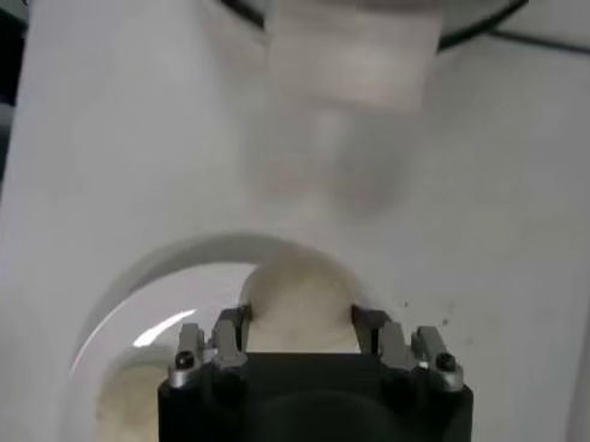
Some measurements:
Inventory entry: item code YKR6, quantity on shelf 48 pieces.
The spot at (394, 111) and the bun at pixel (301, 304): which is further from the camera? The bun at pixel (301, 304), it's more distant.
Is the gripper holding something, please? Yes, it is.
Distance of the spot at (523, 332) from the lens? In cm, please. 40.6 centimetres.
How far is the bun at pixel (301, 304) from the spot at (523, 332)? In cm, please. Straight line: 29.2 centimetres.
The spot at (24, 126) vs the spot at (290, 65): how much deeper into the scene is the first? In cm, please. My estimate is 17.0 centimetres.
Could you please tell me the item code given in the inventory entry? The item code is YKR6.
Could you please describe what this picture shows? A black gripper holds a round, pale, bun-like item over a white plate on a light-coloured surface, with a blurry pale object and a dark cable or rim near the top.
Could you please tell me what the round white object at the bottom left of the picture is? It is a white plate.
